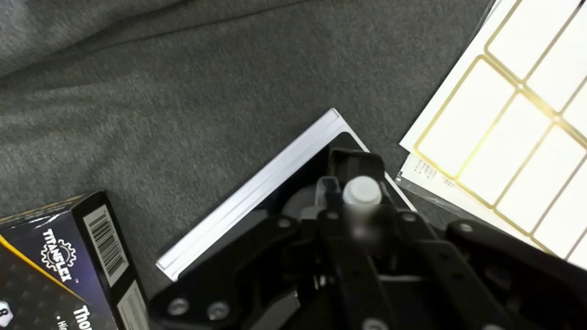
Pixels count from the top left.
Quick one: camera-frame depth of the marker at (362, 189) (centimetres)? 14.3 cm
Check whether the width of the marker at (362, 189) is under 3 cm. yes
